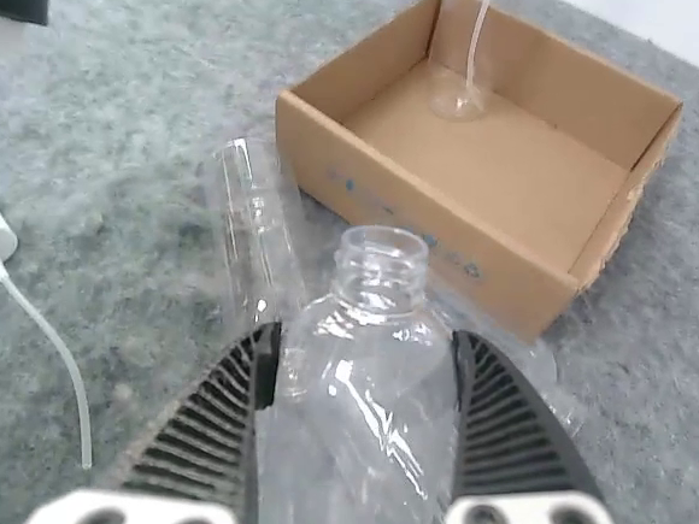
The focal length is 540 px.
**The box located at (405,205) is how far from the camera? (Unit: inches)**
11.2 in.

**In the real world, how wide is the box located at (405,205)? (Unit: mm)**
193 mm.

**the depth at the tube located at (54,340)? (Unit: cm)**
24.2 cm.

